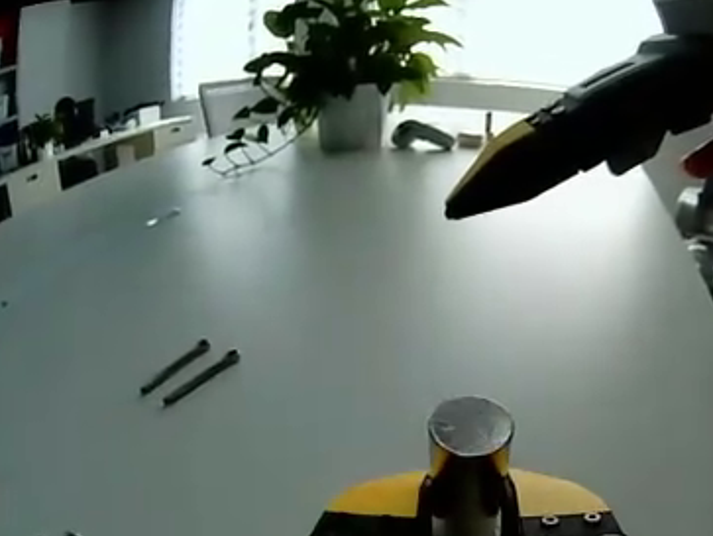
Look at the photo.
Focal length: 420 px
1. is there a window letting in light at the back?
yes, a bright one
2. For my depth test, please say which of point x=611, y=16 and point x=511, y=521 is the farther object.
point x=611, y=16
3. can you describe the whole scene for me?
a gripper at the bottom holds a shiny metal cylinder over a smooth pale table, with two thin dark pins lying side by side on the left. another black and yellow tool reaches in from the upper right. at the back there's a leafy potted plant in front of a bright window, with shelves and clutter off to the left.
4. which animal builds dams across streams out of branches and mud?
the beaver
5. whether point x=452, y=326 is farther from the viewer than point x=474, y=226
no
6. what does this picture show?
a gripper holding a metal cylinder above a big pale table with two thin pins on it and a potted plant at the far end.
